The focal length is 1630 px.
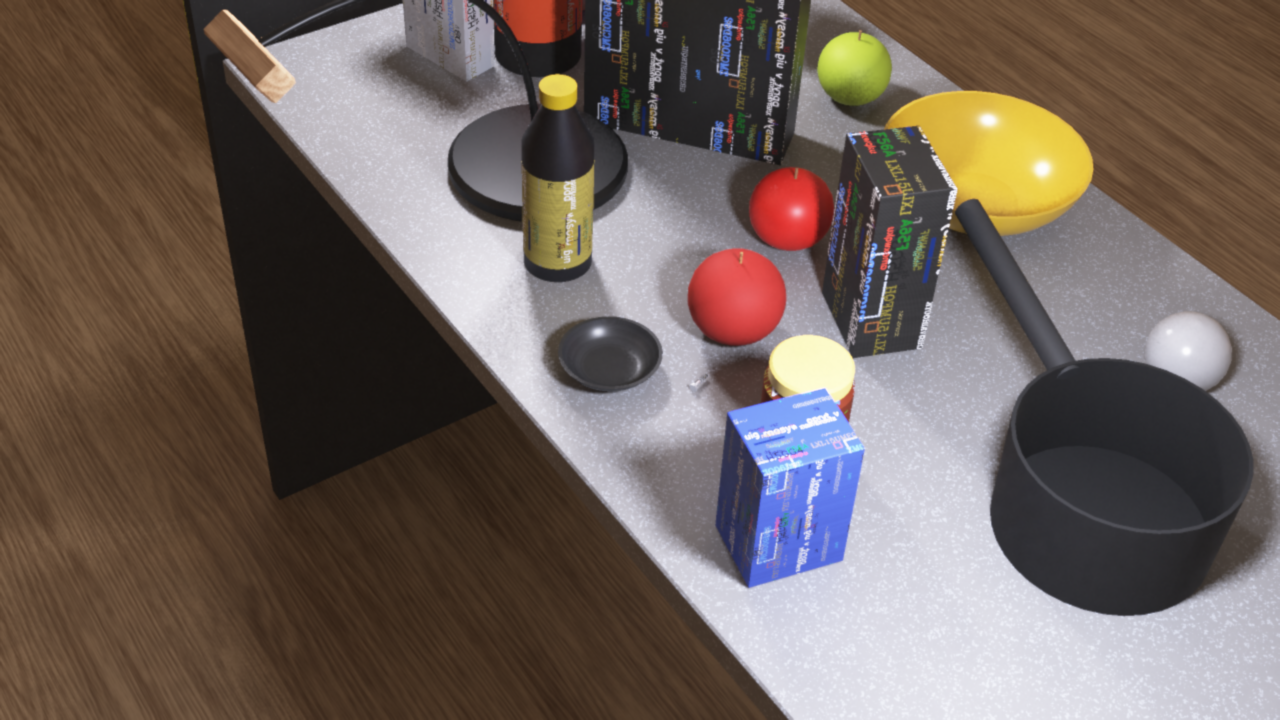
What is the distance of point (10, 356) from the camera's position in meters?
2.297

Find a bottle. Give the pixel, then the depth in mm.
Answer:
(557, 185), 1326 mm

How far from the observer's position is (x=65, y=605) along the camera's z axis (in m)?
1.993

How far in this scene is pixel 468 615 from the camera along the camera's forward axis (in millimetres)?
2005

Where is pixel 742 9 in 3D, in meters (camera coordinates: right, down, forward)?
(0.090, -0.307, 1.428)

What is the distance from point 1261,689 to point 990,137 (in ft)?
1.998

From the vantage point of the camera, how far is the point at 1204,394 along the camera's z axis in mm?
1195

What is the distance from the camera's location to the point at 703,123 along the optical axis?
59.98 inches

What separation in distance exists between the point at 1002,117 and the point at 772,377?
1.588 ft

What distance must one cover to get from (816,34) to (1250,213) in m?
1.242

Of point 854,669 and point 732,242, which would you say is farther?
point 732,242

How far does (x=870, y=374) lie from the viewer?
133.3 centimetres

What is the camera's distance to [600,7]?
4.830ft

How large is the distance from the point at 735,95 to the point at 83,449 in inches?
44.74

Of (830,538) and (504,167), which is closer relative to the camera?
(830,538)

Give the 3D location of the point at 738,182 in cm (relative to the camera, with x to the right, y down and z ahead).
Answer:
(9.1, -16.4, 150.9)

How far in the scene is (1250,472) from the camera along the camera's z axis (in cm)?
114.0

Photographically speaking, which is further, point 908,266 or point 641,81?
point 641,81
